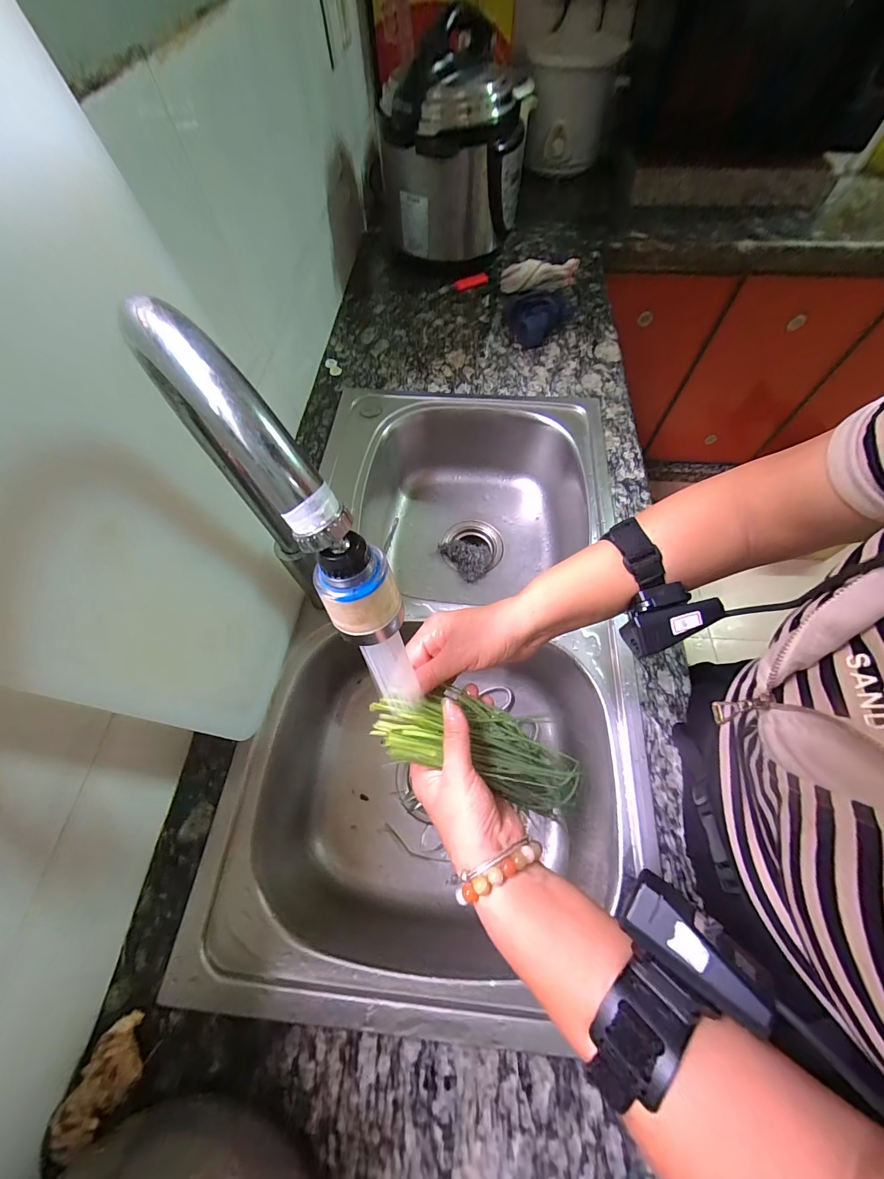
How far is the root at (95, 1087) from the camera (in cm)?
29.1
